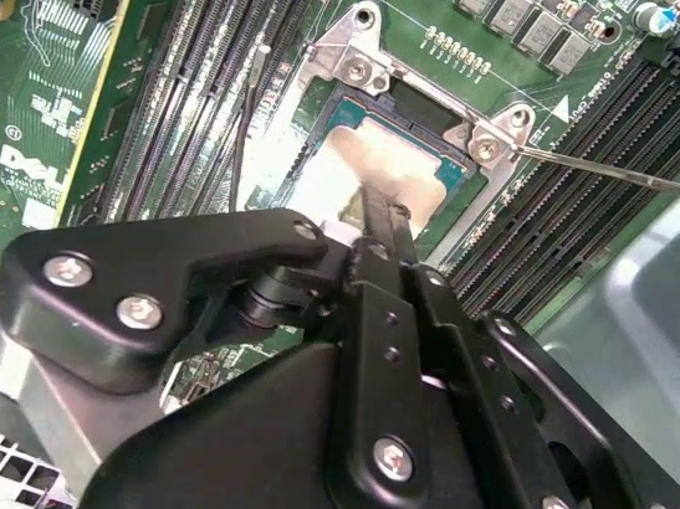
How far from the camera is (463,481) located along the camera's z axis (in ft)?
0.243

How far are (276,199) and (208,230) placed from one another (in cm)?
7.6

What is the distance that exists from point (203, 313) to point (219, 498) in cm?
4.8

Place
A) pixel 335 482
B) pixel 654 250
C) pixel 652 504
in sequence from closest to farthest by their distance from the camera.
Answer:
pixel 335 482 → pixel 652 504 → pixel 654 250

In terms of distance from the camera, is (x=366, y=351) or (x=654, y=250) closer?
(x=366, y=351)

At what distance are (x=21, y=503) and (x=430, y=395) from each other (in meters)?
0.236

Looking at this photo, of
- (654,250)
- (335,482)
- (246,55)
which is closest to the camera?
(335,482)

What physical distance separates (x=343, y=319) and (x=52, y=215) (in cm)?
13.8

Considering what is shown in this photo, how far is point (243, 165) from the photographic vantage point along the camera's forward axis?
0.163m

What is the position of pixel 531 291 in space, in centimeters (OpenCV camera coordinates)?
(7.2, 1.4, 18.4)

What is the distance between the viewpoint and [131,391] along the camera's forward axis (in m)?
0.067

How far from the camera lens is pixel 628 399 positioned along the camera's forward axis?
0.149 meters

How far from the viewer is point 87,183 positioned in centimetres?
14.6

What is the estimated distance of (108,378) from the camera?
64 mm

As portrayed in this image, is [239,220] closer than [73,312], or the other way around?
[73,312]

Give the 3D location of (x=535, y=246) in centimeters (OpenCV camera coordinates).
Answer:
(6.9, -0.3, 17.3)

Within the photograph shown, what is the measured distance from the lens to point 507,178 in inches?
6.34

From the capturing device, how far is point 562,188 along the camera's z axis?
6.36 inches

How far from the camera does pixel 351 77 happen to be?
14.4cm

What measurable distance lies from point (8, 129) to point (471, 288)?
0.170 metres

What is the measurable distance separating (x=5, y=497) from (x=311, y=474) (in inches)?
9.48

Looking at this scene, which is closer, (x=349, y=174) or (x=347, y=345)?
(x=347, y=345)

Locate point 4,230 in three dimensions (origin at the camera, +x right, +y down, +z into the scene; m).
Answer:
(-0.125, -0.009, 0.182)
